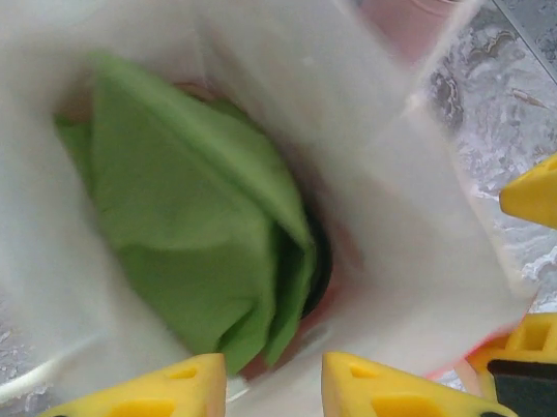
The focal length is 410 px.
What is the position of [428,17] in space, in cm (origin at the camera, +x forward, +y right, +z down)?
(38.4, 13.8, -17.7)

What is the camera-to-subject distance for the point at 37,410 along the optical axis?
0.31m

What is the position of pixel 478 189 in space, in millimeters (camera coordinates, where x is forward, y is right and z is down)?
(461, 224, -21)

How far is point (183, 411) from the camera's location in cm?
6.3

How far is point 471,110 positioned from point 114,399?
0.51 metres

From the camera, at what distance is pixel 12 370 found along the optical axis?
310 millimetres

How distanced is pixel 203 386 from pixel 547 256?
0.50 meters

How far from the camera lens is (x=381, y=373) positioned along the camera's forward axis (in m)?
0.08

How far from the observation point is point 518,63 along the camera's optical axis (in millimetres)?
524

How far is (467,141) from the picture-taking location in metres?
0.47

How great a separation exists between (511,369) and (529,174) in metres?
0.12

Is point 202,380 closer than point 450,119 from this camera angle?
Yes

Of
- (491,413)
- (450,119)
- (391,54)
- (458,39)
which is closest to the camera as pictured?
(491,413)

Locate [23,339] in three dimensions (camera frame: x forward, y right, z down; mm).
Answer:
(318, -208, 107)

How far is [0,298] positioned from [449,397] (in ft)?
1.19

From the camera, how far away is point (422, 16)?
1.259ft

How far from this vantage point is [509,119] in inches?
19.56

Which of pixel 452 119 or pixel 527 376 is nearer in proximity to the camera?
pixel 527 376

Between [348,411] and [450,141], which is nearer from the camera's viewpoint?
[348,411]

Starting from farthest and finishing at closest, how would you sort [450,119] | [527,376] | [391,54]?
[450,119]
[391,54]
[527,376]

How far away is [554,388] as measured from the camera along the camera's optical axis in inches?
4.10

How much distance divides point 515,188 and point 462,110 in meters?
0.31
